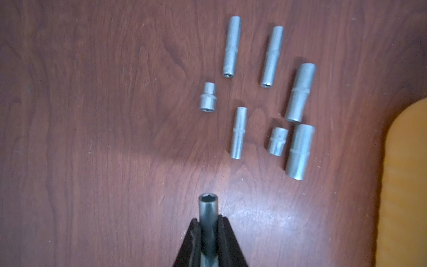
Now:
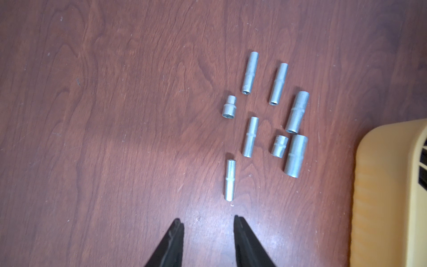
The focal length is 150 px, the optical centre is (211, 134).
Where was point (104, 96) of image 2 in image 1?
[59, 103]
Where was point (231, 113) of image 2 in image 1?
[209, 106]
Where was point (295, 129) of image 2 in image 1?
[298, 117]
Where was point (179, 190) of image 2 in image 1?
[160, 202]
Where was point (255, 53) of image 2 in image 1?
[236, 18]
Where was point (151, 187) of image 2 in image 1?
[128, 201]
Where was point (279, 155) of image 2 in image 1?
[277, 152]
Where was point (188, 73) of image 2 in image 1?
[153, 60]
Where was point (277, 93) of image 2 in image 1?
[271, 71]
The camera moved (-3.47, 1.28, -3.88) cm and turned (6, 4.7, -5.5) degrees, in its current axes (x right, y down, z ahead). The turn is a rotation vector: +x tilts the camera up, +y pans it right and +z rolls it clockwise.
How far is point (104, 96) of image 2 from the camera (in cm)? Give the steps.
Match in image 1: (59, 103)
Lens distortion: small
With the camera's turn undone = (59, 103) rotated by (-6, -4.7, 5.5) degrees = (39, 101)
Shift in x = 39 − 104 = -65 px
Pixels from centre = 39 − 211 = -172 px
Depth = (focal length × move right − pixels from centre × move ahead) ÷ shift = (150 × (-3.47) − (-172) × (-3.88)) ÷ (-65) = (-520.5 − 667.36) ÷ (-65) = -1187.86 ÷ (-65) = 18.3 cm
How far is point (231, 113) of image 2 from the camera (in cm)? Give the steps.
Match in image 1: (209, 106)
Lens distortion: small
With the camera's turn undone = (209, 106) rotated by (-6, -4.7, 5.5) degrees = (199, 121)
Shift in x = 199 − 231 = -32 px
Pixels from centre = 199 − 211 = -12 px
Depth = (focal length × move right − pixels from centre × move ahead) ÷ shift = (150 × (-3.47) − (-12) × (-3.88)) ÷ (-32) = (-520.5 − 46.56) ÷ (-32) = -567.06 ÷ (-32) = 17.7 cm
